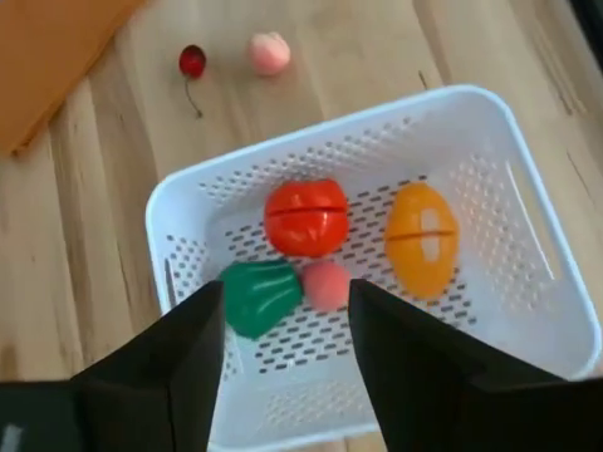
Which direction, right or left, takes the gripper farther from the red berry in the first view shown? right
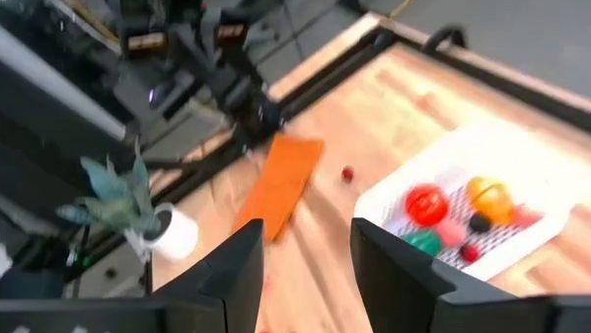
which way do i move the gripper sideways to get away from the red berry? left
